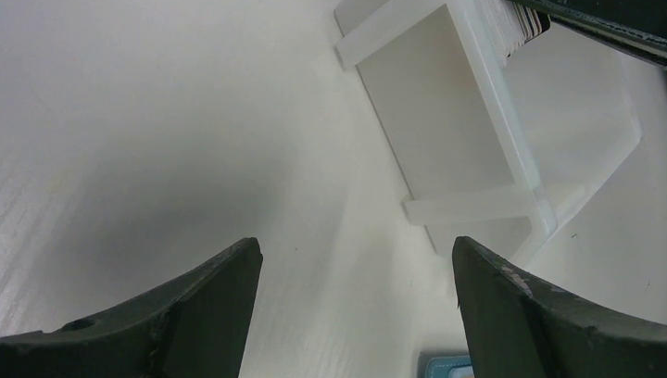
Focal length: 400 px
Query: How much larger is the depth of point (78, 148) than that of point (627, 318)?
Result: About 7.4 cm
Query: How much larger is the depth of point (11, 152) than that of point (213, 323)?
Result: About 3.5 cm
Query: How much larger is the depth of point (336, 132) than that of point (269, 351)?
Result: About 3.2 cm
